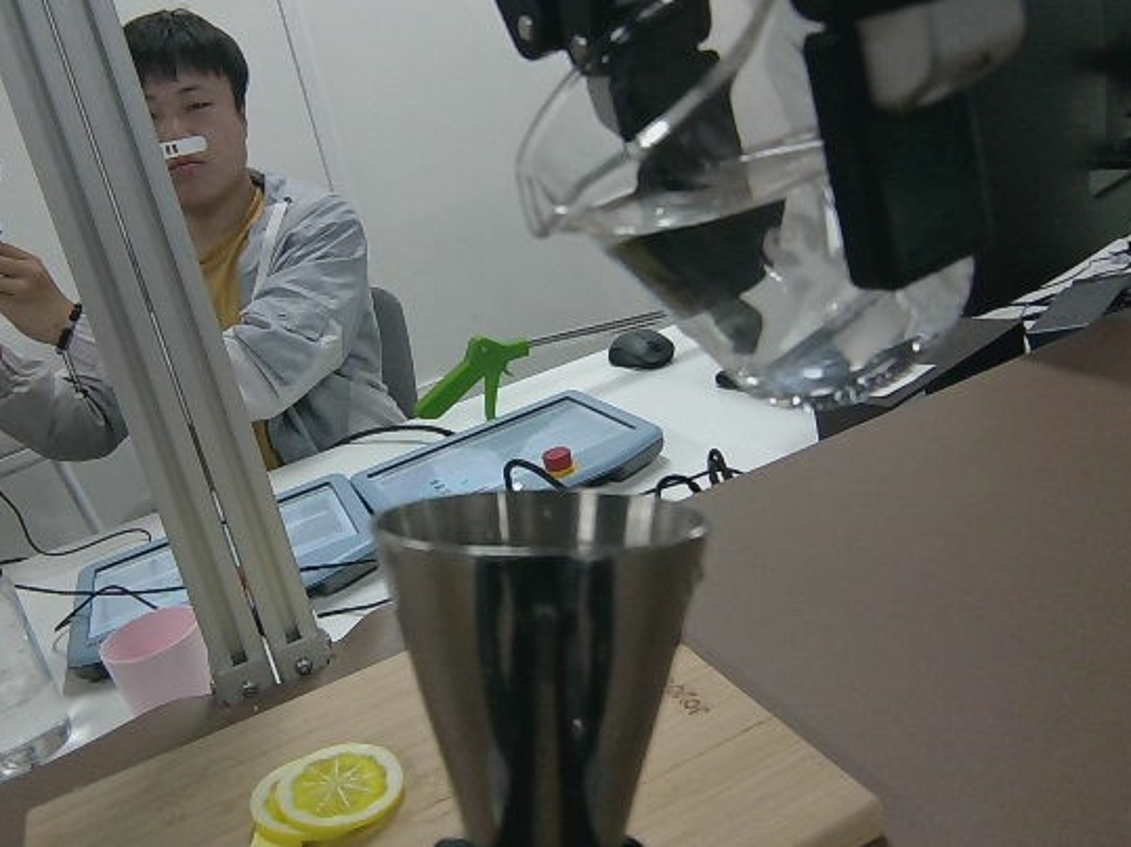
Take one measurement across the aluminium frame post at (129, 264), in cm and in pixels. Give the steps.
Actual span ≈ 6.0 cm
Edges: (77, 283), (190, 244)
Apparent span = √((190 − 77)² + (283 − 244)²) = 120 px
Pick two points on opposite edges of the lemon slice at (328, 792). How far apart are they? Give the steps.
Actual span ≈ 5.7 cm
Edges: (280, 811), (400, 766)
Apparent span = √((400 − 280)² + (811 − 766)²) = 128 px
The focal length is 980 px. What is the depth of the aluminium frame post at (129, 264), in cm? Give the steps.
Distance = focal length × actual span ÷ apparent span = 980 × 6.0 ÷ 120 = 49.0 cm
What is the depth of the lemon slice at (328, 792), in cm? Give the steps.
Distance = focal length × actual span ÷ apparent span = 980 × 5.7 ÷ 128 = 43.6 cm
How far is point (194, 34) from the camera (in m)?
1.223
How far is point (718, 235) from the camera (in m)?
0.170
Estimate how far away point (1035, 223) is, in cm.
83.2
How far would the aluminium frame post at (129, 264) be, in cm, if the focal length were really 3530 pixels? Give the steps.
Distance = focal length × actual span ÷ apparent span = 3530 × 6.0 ÷ 120 = 176.5 cm
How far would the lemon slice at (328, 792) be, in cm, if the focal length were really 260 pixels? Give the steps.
Distance = focal length × actual span ÷ apparent span = 260 × 5.7 ÷ 128 = 11.6 cm
